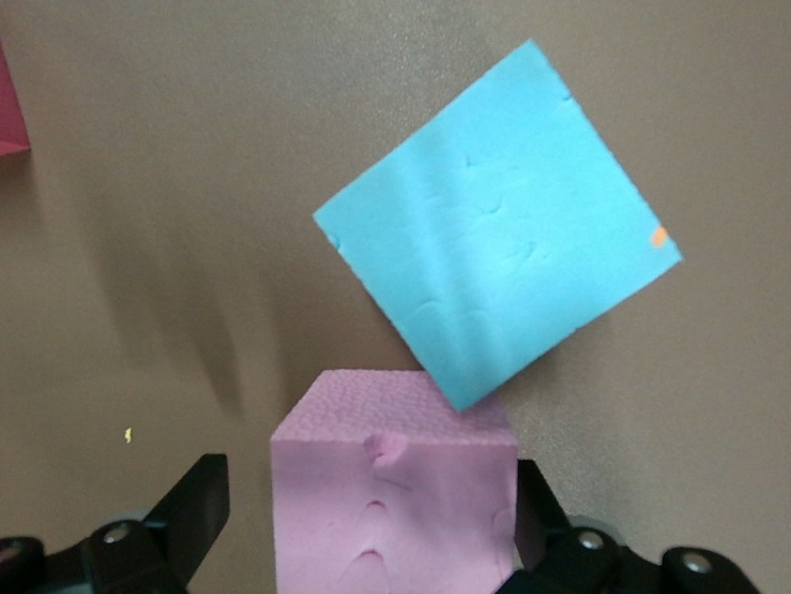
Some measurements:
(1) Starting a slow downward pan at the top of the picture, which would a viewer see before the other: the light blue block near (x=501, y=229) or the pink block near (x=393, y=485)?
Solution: the light blue block
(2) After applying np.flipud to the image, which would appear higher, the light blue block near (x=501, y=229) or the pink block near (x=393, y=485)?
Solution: the pink block
